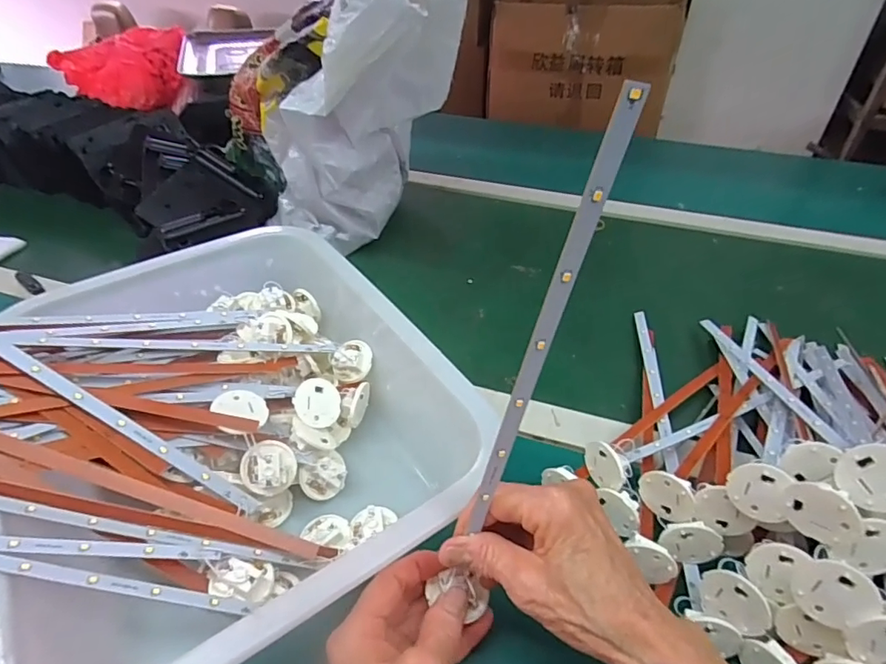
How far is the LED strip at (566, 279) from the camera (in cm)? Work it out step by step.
Edge pixels: (640, 81), (466, 533)
Physical size ≈ 19.9 cm
Apparent size = √((640 − 466)² + (533 − 81)²) = 484 px
Focal length ≈ 510 px
Depth = focal length × physical size ÷ apparent size = 510 × 19.9 ÷ 484 = 21.0 cm
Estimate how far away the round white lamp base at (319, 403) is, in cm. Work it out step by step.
Edge pixels: (316, 377), (316, 428)
Physical size ≈ 4.0 cm
Apparent size = 428 − 377 = 51 px
Depth = focal length × physical size ÷ apparent size = 510 × 4.0 ÷ 51 = 40.0 cm
